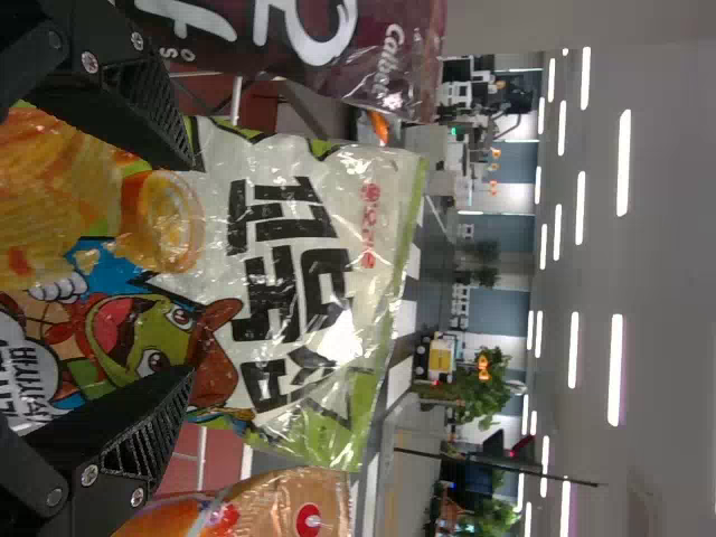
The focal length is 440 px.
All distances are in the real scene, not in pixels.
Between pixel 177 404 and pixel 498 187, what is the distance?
24.719ft

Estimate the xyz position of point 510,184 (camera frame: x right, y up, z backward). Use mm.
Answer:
(2392, 1328, -7131)

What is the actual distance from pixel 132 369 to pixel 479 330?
7.427m

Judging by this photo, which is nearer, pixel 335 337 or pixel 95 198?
pixel 95 198

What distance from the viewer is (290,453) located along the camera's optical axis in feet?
0.706

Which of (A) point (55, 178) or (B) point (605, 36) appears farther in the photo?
(B) point (605, 36)

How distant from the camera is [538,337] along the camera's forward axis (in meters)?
7.063

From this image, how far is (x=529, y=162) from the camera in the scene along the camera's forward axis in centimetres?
704.0

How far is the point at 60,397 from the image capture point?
0.175 meters

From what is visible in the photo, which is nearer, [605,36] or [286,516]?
[286,516]

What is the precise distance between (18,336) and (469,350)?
753.7 cm

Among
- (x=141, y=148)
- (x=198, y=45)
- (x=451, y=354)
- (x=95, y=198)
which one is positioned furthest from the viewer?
(x=451, y=354)

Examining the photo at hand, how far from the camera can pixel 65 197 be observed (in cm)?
16.6

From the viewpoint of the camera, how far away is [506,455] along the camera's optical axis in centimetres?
535.9

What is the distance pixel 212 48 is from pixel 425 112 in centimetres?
11.2

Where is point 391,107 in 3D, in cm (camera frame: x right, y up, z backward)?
(1.5, 8.4, -23.5)

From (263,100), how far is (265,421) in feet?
6.795

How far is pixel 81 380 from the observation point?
17.6 cm

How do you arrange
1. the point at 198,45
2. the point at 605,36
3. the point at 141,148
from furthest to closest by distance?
the point at 605,36 → the point at 198,45 → the point at 141,148

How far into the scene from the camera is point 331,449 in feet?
0.724

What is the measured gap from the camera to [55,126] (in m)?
0.167

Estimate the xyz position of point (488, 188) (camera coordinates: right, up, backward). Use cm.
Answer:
(206.6, 127.8, -726.5)

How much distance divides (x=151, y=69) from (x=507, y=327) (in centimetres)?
744.7
